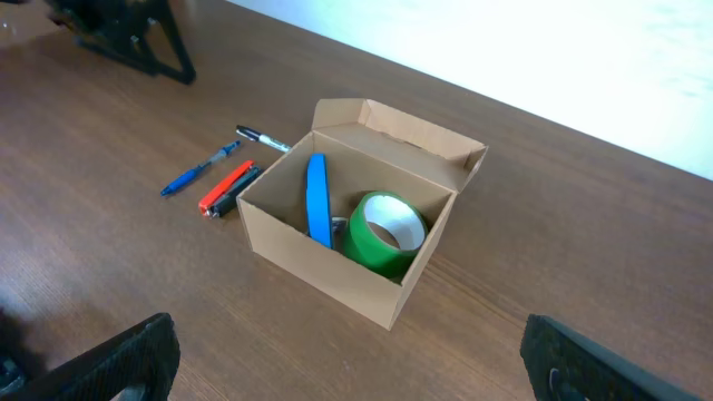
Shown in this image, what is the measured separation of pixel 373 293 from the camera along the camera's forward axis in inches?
13.58

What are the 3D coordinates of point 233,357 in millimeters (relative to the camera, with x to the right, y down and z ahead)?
(-122, 160, 365)

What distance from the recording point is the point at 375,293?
1.122 feet

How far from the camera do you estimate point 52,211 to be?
0.475m

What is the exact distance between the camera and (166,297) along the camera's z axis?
40.3 centimetres

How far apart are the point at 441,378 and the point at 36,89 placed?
2.683ft

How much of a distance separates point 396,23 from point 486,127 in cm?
28.1

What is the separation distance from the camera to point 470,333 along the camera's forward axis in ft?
1.283

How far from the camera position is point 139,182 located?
51.5 centimetres

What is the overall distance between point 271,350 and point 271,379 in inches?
1.11

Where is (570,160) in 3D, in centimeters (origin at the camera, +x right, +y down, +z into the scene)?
(35.5, -6.2, 58.6)

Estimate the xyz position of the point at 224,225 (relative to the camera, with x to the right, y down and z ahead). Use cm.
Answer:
(-16.8, 3.5, 47.1)

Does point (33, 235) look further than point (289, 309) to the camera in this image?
Yes

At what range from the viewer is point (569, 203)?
52.4cm

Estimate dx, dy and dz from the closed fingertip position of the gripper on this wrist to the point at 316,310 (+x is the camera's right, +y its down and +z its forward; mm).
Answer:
(-40, 89, 307)

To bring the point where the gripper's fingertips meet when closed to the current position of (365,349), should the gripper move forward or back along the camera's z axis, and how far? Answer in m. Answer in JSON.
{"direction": "forward", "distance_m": 0.281}

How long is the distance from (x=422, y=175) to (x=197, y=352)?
303 millimetres

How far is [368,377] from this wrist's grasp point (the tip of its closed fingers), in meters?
0.299

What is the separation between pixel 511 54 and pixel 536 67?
4.8 cm

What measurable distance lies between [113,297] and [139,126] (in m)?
0.315

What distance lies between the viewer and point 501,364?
14.59 inches

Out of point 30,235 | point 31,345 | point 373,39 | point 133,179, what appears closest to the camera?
point 31,345

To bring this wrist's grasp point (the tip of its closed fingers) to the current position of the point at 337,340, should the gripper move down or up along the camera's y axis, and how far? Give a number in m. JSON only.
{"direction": "down", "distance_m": 0.114}

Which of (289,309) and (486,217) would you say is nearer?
(289,309)

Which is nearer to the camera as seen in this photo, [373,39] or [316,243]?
[316,243]

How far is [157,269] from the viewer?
42.6 centimetres

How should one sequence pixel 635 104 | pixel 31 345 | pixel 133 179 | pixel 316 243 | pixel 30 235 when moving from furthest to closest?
pixel 635 104 → pixel 133 179 → pixel 30 235 → pixel 31 345 → pixel 316 243
